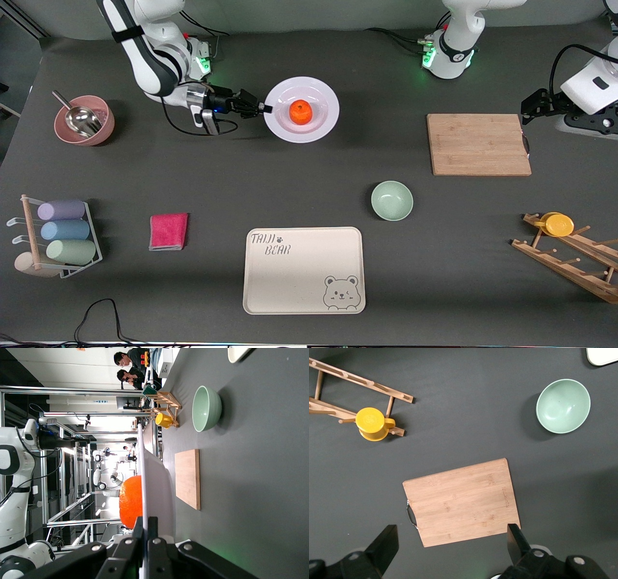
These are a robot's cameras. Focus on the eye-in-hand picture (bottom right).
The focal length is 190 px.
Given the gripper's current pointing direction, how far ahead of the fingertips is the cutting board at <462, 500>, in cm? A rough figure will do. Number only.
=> 42
